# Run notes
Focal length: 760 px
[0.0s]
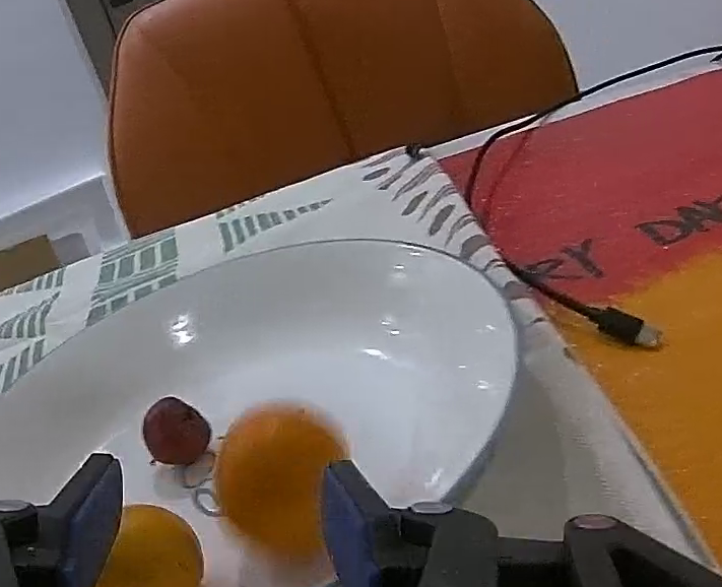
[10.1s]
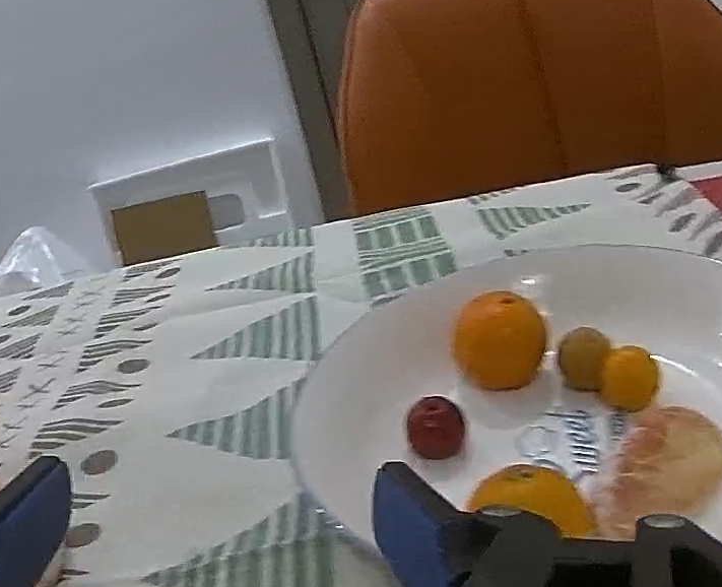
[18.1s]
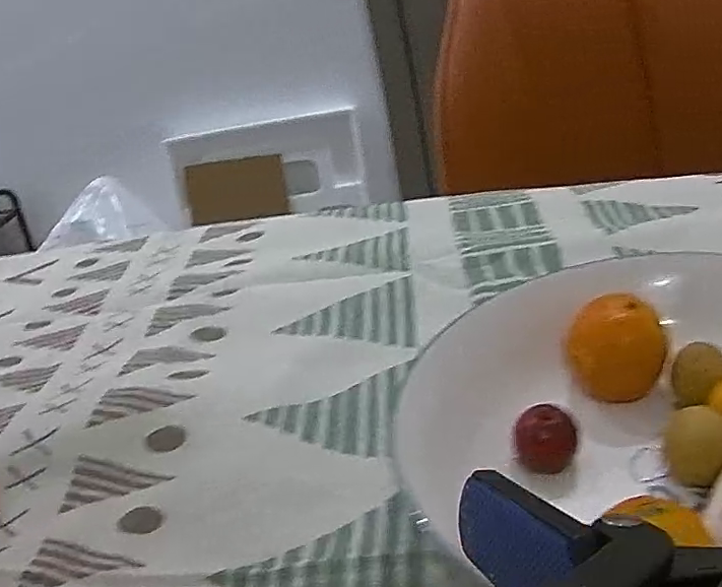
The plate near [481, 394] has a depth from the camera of 28.2 centimeters.
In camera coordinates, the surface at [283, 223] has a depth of 54.1 centimeters.
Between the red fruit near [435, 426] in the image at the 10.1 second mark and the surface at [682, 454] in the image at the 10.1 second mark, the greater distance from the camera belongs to the red fruit near [435, 426] in the image at the 10.1 second mark.
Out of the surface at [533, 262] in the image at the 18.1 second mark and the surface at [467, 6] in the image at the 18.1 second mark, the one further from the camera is the surface at [467, 6] in the image at the 18.1 second mark.
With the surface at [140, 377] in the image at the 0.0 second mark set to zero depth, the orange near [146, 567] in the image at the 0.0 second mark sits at -12.4 centimeters.
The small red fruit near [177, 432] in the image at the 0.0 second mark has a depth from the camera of 26.2 centimeters.
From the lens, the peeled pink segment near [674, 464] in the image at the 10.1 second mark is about 23.5 centimeters away.
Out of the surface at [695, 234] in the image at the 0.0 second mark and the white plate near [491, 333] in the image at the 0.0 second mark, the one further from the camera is the surface at [695, 234] in the image at the 0.0 second mark.
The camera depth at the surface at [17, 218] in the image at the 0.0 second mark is 163.3 centimeters.
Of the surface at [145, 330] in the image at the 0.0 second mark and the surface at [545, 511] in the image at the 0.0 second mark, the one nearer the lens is the surface at [545, 511] in the image at the 0.0 second mark.
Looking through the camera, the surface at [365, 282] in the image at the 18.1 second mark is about 42.1 centimeters away.
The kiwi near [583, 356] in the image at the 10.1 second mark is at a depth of 30.1 centimeters.
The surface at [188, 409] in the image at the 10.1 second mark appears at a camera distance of 36.1 centimeters.
